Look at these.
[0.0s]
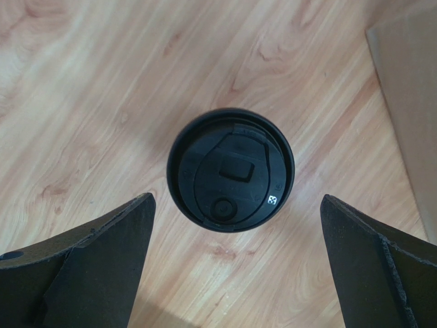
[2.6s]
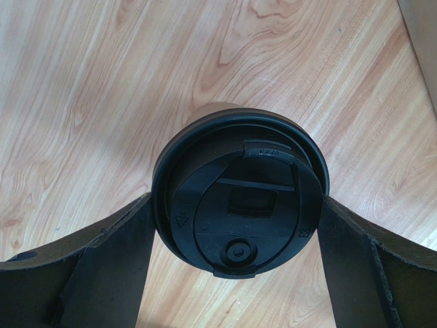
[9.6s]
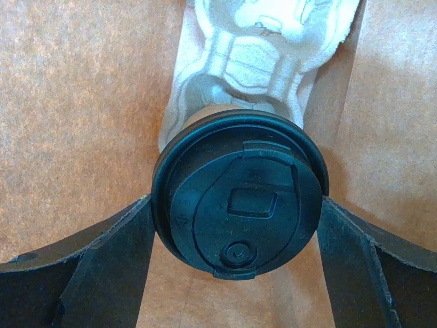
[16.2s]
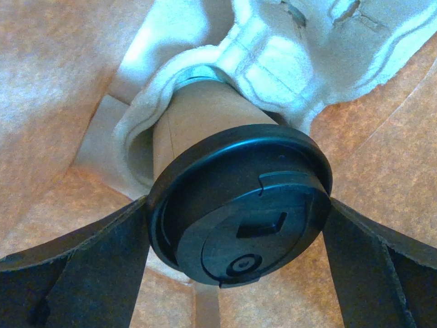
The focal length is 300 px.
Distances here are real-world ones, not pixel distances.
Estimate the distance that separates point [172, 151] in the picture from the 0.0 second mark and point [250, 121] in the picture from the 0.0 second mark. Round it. approximately 2 inches
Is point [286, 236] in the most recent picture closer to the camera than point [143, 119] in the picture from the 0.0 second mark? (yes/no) yes
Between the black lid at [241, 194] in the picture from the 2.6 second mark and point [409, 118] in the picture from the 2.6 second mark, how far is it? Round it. approximately 8 inches
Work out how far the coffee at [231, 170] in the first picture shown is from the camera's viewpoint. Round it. approximately 8 inches
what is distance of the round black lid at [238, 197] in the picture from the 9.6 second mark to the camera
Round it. approximately 5 inches
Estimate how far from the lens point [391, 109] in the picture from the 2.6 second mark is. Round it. approximately 9 inches
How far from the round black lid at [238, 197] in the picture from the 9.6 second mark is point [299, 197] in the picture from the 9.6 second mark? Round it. approximately 1 inch
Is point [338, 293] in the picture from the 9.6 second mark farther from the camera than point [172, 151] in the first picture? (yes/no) no
